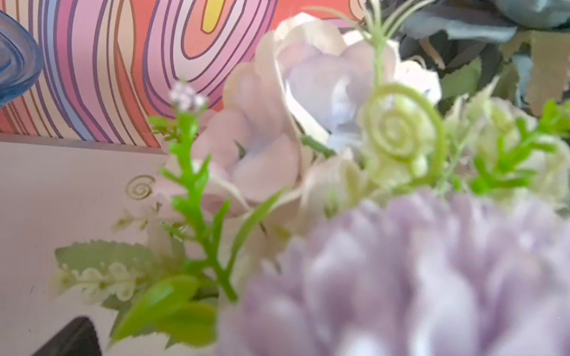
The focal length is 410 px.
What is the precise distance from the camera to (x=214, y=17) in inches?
21.75

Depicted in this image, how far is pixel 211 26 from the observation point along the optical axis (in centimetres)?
55.9

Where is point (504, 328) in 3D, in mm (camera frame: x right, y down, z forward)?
(28, 17, 54)

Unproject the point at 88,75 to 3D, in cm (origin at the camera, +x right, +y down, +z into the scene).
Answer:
(-24.9, -12.3, 50.6)

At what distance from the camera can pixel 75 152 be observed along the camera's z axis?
513mm

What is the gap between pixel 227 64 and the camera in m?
0.618

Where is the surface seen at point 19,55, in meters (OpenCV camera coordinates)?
(-0.136, -0.059, 0.203)

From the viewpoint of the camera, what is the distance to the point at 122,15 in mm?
480

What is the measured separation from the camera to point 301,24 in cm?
8.6

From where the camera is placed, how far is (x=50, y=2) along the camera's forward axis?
42.8 centimetres

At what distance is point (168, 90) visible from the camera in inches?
23.12

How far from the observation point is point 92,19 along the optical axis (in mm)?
463
